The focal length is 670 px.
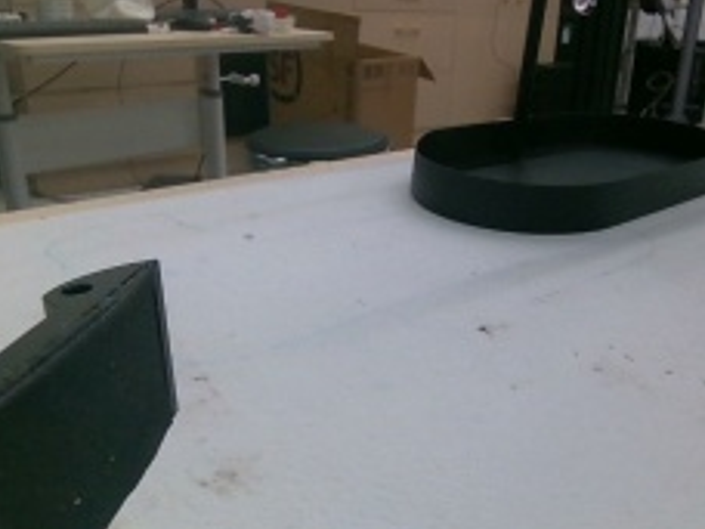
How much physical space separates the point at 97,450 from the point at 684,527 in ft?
0.553

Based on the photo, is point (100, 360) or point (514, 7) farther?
point (514, 7)

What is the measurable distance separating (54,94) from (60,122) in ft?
1.359

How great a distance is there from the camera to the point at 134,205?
0.432 m

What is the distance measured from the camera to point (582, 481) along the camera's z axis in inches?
7.74

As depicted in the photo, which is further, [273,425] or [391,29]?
[391,29]

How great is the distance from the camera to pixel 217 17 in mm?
1800

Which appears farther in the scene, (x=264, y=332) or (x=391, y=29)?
(x=391, y=29)

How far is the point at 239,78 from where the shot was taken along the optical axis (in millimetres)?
2441

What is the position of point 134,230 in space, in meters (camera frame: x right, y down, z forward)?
(-0.120, -0.019, 0.390)

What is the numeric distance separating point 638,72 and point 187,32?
279.4 cm

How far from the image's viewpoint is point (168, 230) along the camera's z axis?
1.280 ft

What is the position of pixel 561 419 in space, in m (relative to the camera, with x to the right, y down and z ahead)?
(0.072, 0.053, 0.224)

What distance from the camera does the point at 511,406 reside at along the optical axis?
0.763 ft

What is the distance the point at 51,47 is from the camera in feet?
4.525

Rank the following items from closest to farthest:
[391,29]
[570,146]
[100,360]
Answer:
[100,360] < [570,146] < [391,29]

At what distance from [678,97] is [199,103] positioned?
259.9cm

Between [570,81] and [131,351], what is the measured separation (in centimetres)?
297.8

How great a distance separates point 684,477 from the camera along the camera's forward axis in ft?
0.644

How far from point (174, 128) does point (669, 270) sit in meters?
1.933

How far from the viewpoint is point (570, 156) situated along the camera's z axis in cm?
56.9

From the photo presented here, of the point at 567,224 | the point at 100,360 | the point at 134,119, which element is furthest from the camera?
the point at 134,119

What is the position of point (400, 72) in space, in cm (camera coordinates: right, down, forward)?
(17.2, -66.5, 231.2)
